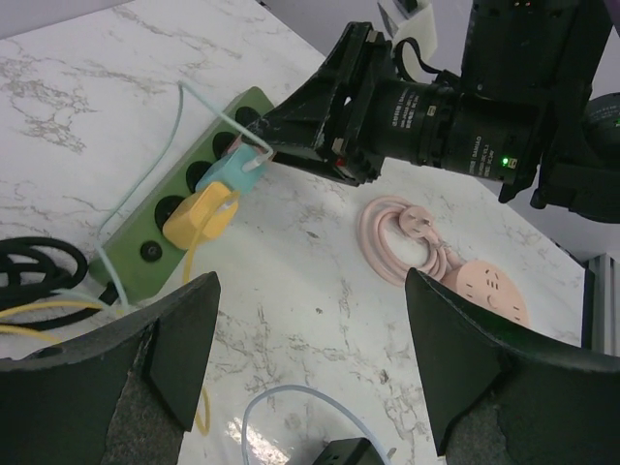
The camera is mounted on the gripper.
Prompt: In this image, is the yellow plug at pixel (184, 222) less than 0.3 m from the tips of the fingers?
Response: Yes.

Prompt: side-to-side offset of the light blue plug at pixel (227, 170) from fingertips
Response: Left 0.07 m.

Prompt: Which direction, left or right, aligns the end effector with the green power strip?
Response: Left.

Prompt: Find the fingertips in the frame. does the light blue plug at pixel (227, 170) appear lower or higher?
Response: Higher.

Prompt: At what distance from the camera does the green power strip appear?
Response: 0.27 m.

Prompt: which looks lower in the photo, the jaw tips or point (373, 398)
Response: Point (373, 398).

